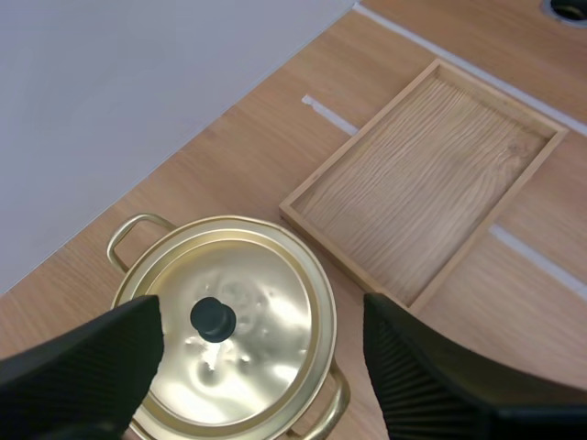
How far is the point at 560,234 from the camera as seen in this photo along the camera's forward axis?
339 millimetres

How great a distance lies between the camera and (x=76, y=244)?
37.2 centimetres

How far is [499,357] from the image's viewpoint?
301 mm

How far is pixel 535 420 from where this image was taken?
0.047 m

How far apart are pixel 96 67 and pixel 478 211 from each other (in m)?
0.401

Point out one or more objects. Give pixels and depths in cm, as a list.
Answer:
- tray (427, 183): 36.2 cm
- lid (248, 338): 24.8 cm

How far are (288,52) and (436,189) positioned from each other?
251 millimetres

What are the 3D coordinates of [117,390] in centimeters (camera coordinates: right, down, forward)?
(-4.8, 4.5, 9.3)

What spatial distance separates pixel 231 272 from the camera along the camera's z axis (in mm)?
272

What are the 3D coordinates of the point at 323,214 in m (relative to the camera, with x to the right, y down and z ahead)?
(0.023, -0.004, 0.356)

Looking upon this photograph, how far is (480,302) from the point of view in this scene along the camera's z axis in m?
0.320

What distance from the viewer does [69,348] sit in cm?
7.7

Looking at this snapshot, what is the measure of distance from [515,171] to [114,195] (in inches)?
16.65

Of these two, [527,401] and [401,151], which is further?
[401,151]

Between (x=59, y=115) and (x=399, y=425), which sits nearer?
(x=399, y=425)

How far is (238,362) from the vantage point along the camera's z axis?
243mm

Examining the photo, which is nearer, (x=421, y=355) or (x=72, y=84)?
(x=421, y=355)

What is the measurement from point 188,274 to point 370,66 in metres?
0.332
